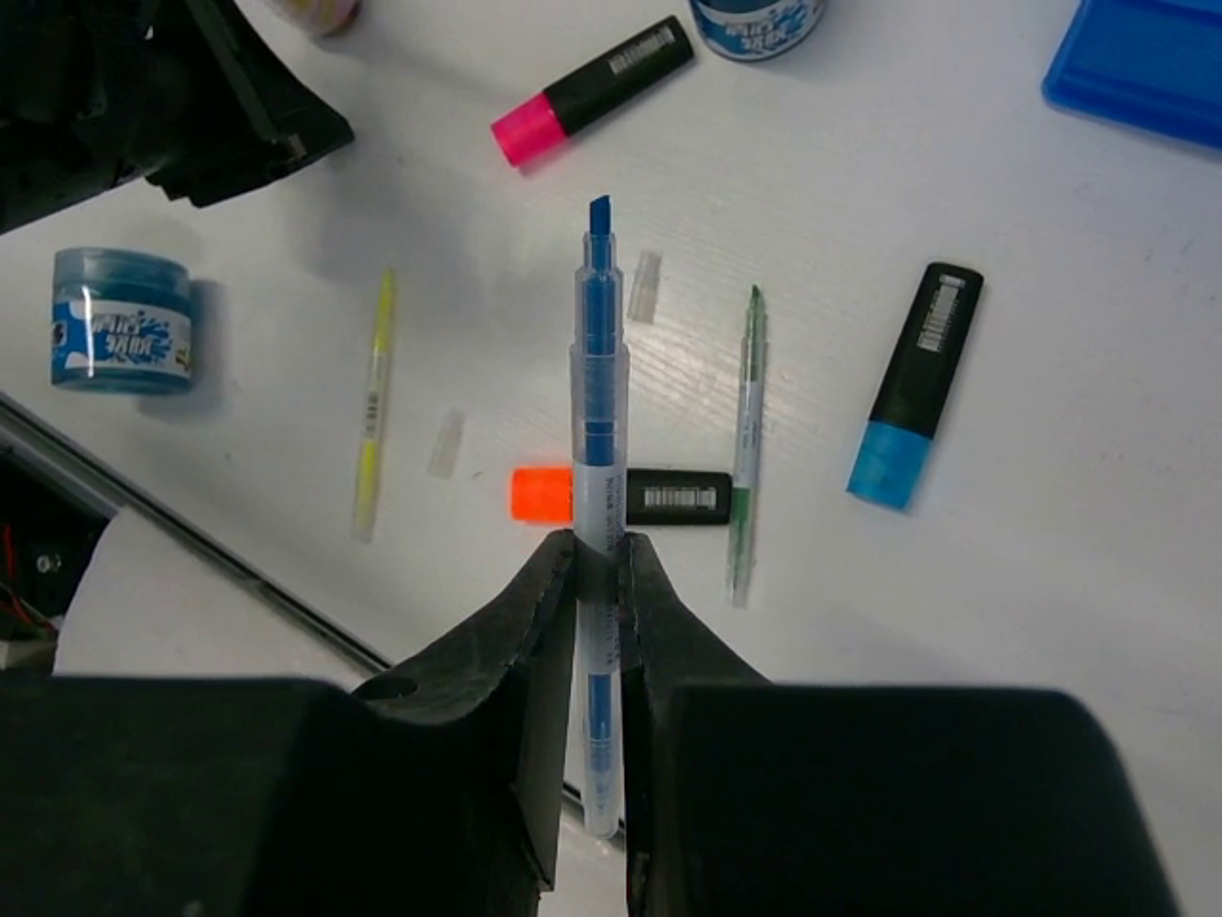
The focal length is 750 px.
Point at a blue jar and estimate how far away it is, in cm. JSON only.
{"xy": [121, 306], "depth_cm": 38.9}
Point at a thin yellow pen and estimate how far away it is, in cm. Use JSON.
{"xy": [384, 329], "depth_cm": 40.0}
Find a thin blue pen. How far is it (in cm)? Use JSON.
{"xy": [600, 354], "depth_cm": 12.4}
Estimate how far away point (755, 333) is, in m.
0.344
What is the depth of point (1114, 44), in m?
0.269
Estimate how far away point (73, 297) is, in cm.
38.5
